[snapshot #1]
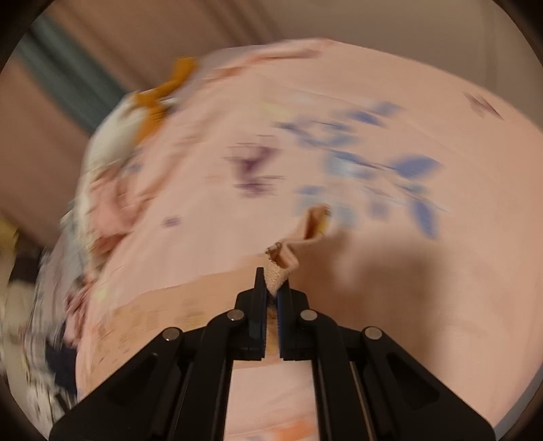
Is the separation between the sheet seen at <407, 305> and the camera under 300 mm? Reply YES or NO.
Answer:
YES
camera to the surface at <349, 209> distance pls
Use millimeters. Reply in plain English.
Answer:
Around 204 mm.
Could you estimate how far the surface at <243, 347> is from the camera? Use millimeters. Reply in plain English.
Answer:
Roughly 66 mm.
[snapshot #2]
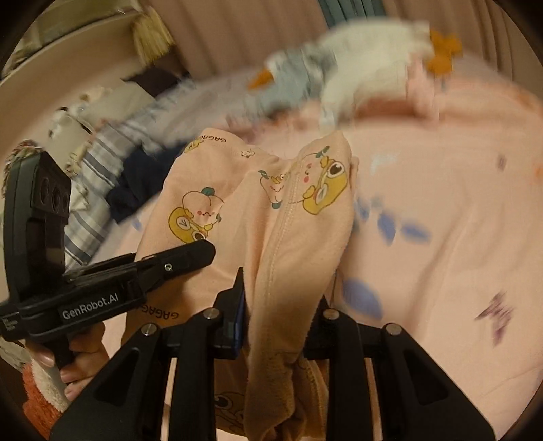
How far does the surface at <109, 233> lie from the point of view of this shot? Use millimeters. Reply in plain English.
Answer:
515 mm or so.
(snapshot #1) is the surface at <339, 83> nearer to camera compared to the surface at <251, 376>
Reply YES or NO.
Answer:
NO
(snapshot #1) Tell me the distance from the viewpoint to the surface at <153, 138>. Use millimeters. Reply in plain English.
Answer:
Approximately 476 mm.
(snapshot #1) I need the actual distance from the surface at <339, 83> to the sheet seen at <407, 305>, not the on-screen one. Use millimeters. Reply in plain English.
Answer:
Just about 367 mm.
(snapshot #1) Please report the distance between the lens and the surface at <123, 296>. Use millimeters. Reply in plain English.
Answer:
Roughly 349 mm.
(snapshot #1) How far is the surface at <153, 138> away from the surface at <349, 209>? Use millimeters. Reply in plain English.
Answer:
Roughly 536 mm in a straight line.
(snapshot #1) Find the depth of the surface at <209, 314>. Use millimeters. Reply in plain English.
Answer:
Maybe 226 mm.
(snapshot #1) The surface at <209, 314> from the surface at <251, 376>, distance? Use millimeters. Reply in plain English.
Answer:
approx 93 mm
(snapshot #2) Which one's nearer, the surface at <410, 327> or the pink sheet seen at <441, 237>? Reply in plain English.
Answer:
The surface at <410, 327>, by the look of it.
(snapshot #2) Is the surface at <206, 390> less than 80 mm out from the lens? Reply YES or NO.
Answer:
YES
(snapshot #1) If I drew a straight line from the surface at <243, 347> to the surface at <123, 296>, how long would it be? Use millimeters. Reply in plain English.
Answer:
Approximately 442 mm.
